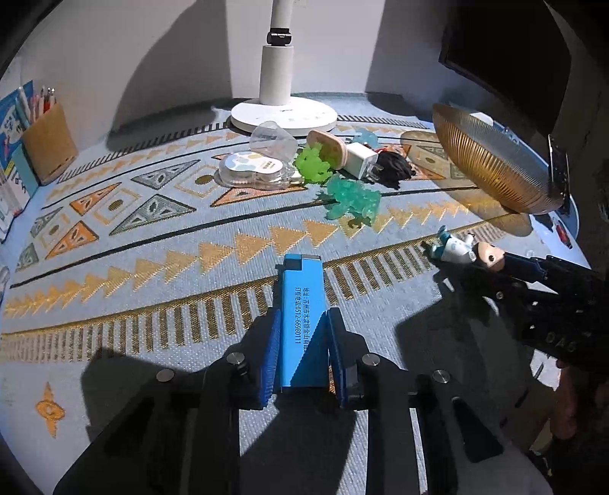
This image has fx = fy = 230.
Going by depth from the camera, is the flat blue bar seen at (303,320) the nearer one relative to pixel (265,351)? No.
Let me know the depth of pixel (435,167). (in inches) It's about 10.8 inches away.
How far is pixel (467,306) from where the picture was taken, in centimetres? Pixel (467,306) sits about 14.4 centimetres away.
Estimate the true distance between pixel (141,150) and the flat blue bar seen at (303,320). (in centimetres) Roughly 31.1 centimetres.
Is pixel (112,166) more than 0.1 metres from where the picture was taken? Yes.
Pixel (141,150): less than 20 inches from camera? Yes.
